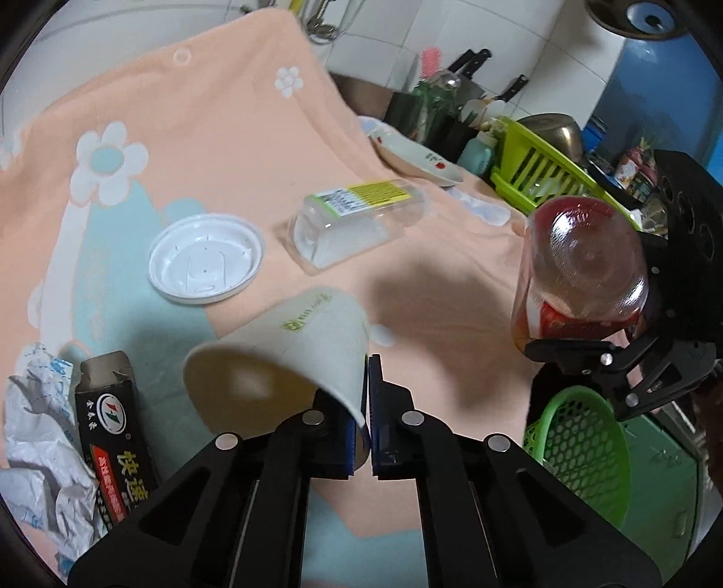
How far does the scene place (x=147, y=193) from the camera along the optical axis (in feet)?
0.707

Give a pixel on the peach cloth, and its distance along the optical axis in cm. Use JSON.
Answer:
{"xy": [204, 136], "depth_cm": 24.8}

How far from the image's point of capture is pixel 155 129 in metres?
0.207

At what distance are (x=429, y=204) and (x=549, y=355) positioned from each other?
0.955ft

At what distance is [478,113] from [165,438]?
0.733 meters

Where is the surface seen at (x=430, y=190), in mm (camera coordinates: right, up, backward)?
(99, 151, -387)

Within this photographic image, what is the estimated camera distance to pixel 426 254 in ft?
0.944

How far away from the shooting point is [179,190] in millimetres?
233

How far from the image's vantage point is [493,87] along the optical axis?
54.8 centimetres

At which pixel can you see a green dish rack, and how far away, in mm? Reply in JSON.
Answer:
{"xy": [542, 168], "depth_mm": 390}

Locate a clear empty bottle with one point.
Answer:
(357, 222)

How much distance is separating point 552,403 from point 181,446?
14.26 inches

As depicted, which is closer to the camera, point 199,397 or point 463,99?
point 199,397

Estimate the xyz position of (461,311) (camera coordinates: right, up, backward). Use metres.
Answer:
(0.090, -0.018, -0.248)

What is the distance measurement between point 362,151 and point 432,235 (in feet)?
0.521

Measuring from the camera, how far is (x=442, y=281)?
26.8 centimetres

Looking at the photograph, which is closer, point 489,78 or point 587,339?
point 587,339

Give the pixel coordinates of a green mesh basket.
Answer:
[583,443]

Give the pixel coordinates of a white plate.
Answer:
[416,156]

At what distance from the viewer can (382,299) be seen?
229 mm

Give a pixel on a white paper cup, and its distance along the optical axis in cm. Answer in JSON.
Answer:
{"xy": [280, 358], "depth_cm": 8.7}

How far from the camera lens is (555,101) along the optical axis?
0.488 meters

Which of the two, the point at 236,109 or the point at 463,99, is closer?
the point at 236,109
